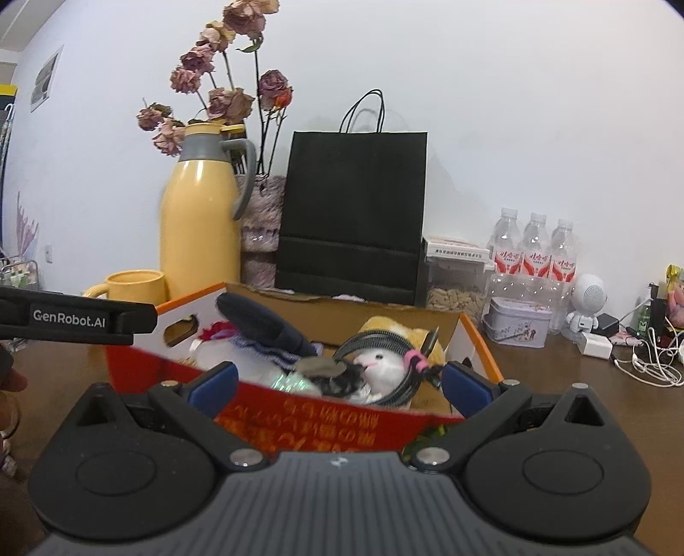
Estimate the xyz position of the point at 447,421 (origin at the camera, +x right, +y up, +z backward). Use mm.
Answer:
(62, -79, -168)

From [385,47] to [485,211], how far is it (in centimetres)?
40.7

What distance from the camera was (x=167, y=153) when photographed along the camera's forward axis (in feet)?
1.585

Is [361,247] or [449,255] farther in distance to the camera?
[361,247]

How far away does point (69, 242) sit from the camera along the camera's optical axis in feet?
3.128

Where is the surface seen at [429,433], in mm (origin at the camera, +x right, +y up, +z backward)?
(53, -88, -172)

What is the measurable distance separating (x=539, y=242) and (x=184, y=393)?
0.614m

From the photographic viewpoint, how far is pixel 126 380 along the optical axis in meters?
0.219

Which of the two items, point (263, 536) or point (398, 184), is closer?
point (263, 536)

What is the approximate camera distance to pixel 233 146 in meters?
0.437

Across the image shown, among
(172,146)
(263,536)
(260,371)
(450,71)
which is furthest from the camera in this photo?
(450,71)

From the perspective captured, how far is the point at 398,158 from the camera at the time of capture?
0.483m

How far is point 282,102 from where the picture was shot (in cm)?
40.4

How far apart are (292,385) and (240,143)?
1.243ft

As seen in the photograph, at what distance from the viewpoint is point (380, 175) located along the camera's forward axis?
19.66 inches

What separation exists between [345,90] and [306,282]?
41.0 centimetres

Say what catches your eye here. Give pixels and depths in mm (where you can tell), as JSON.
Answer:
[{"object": "dark pouch", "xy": [265, 323], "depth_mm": 255}, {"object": "tin", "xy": [517, 323], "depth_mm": 455}, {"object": "coiled cable", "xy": [376, 342]}]

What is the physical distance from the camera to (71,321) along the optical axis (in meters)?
0.103
